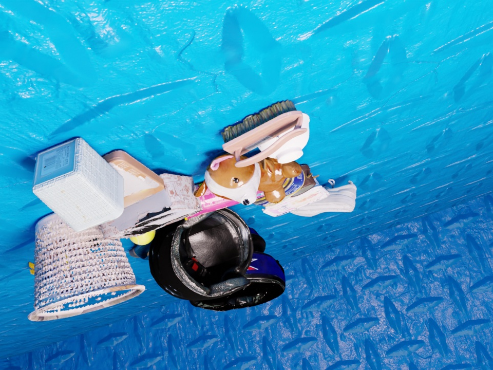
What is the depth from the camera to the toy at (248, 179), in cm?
95.0
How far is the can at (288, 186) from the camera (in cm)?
112.6
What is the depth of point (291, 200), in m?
1.26
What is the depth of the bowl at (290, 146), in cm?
89.1
